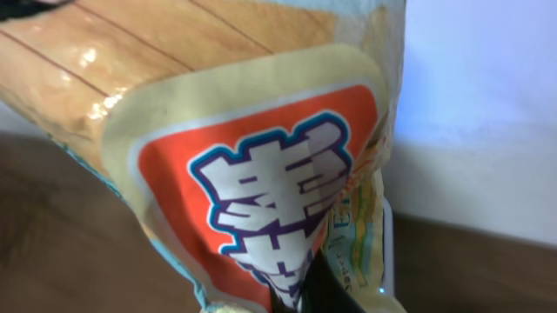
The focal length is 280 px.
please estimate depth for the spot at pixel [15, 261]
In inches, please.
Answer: About 14.7 inches from the camera.
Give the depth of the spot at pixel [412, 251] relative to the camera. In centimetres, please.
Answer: Depth: 32.5 centimetres.
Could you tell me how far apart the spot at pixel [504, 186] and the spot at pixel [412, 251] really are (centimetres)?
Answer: Approximately 11.7 centimetres.
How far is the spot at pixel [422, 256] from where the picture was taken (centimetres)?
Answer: 32.0 centimetres from the camera.
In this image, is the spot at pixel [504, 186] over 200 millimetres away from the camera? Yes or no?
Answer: yes
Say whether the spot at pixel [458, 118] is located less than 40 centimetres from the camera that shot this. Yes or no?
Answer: yes
